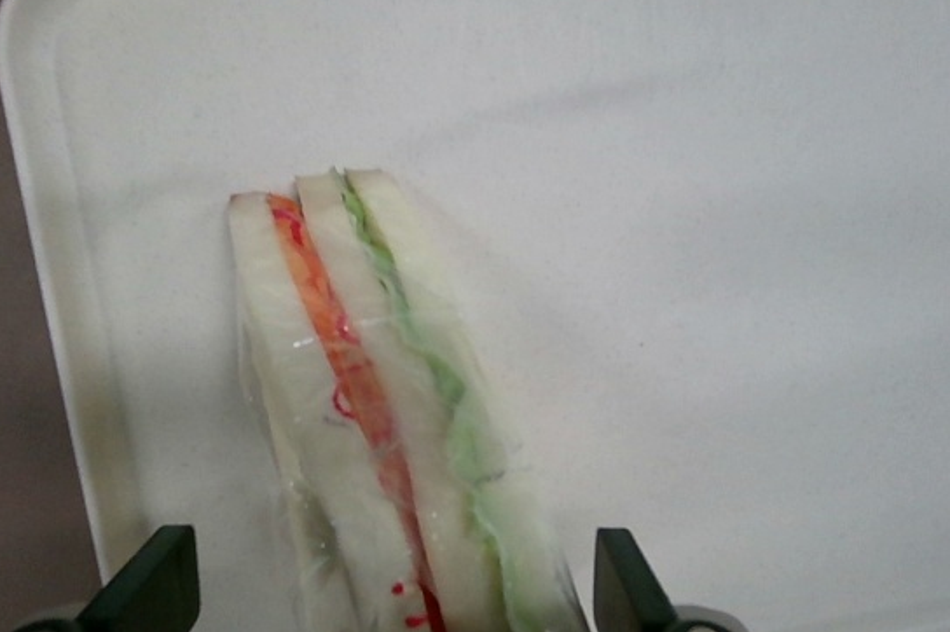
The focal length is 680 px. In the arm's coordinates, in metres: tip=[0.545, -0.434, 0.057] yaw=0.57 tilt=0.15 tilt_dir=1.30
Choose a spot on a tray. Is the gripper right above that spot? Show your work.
Tray: pixel (694, 133)
Spot straight below the gripper: (401, 538)
Error right in the picture ≈ 0.099 m
Error up in the picture ≈ 0.108 m
Picture right, in the arm's axes = (cos(yaw), sin(yaw)) = (cos(0.57), sin(0.57)) = (0.842, 0.540)
Picture up, in the arm's axes = (-sin(yaw), cos(yaw)) = (-0.540, 0.842)
Move = error right × picture right + error up × picture up = 0.099 × (0.842, 0.540) + 0.108 × (-0.540, 0.842) = (0.025, 0.144) m
Goal = tip + move = (0.545, -0.434) + (0.025, 0.144) = (0.570, -0.290) m
Length of the move = √(0.025² + 0.144²) = 0.146 m
Lined up (within 0.02 m)? 0.146 ≥ 0.02, so no
